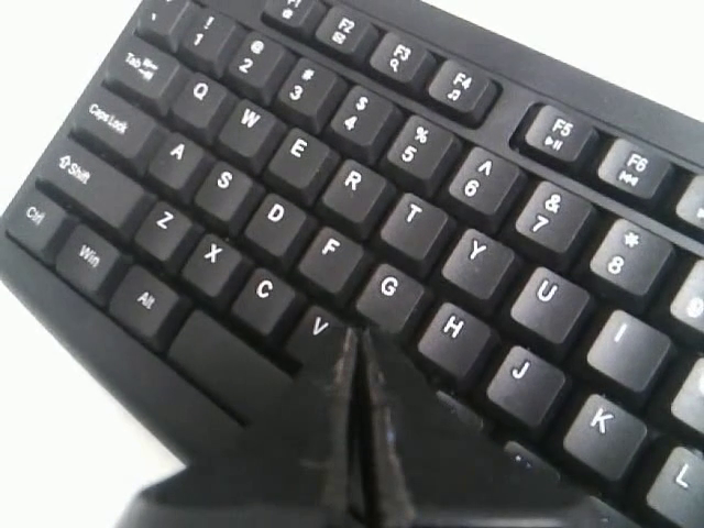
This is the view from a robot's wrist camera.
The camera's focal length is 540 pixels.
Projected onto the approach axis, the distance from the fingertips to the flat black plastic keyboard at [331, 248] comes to four centimetres.
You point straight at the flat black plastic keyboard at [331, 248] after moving one centimetre left and two centimetres up.
